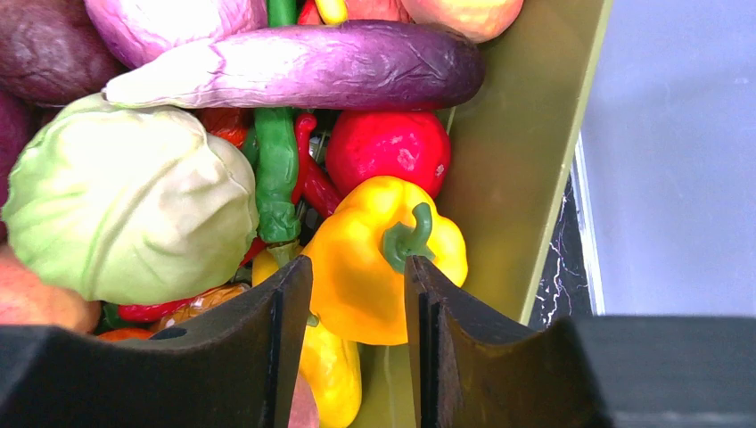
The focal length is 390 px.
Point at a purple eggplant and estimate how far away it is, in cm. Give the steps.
Location: (363, 64)
Opposite edges: (145, 65), (483, 65)
Apparent size = 483 − 145 = 338 px
Actual size ≈ 15.2 cm
Depth = focal length × actual size ÷ apparent size = 390 × 15.2 ÷ 338 = 17.5 cm
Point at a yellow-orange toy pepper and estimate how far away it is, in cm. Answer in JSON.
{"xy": [384, 226], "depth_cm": 16.7}
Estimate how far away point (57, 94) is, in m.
0.17
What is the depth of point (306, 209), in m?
0.25
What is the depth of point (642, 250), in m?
0.36
